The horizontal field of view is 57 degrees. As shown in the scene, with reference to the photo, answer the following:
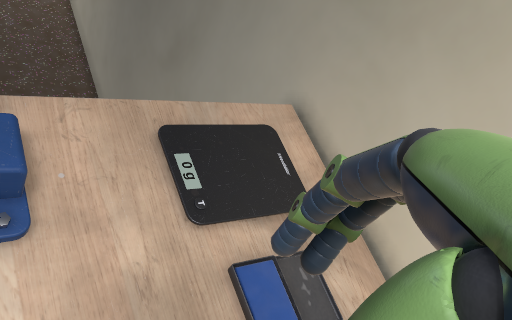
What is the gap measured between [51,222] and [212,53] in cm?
71.0

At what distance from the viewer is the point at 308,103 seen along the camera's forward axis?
2.914 feet

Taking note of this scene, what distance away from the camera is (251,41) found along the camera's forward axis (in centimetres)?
102.5

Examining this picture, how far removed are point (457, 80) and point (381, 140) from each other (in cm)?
15.4

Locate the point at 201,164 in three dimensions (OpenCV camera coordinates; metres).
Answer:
(-0.079, 0.007, 0.682)

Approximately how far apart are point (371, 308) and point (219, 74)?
42.63 inches

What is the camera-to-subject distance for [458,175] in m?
0.093

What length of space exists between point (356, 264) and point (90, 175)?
41.8 cm

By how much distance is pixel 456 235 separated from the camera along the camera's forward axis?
0.086 metres

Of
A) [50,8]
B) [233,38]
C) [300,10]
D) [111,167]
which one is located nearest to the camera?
[111,167]

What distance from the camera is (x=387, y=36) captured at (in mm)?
736

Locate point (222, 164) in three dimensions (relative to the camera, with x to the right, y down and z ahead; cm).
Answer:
(-5.0, 0.7, 70.2)

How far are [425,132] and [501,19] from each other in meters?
0.565

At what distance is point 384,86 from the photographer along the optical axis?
0.745m

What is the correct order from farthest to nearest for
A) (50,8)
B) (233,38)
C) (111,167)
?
(50,8)
(233,38)
(111,167)

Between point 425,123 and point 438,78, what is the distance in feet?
0.218

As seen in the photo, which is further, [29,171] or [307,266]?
[29,171]

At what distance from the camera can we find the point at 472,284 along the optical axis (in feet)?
0.242

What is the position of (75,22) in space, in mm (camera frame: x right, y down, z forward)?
(-788, -600, 2054)

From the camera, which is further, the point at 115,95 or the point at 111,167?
the point at 115,95

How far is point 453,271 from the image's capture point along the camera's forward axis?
0.079 meters

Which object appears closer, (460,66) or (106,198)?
(106,198)

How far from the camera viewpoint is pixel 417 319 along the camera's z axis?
7.5cm
